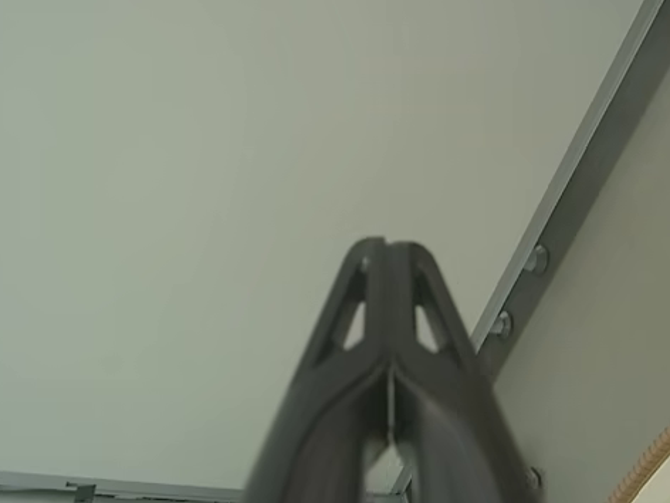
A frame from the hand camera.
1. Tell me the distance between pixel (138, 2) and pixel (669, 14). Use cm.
approximately 51.4 cm
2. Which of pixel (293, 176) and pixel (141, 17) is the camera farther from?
pixel (293, 176)
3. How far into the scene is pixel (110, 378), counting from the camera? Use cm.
approximately 79.3 cm
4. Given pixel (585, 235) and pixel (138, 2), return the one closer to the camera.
pixel (138, 2)
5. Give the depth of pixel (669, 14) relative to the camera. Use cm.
approximately 67.3 cm
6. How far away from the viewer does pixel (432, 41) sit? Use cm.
approximately 62.3 cm
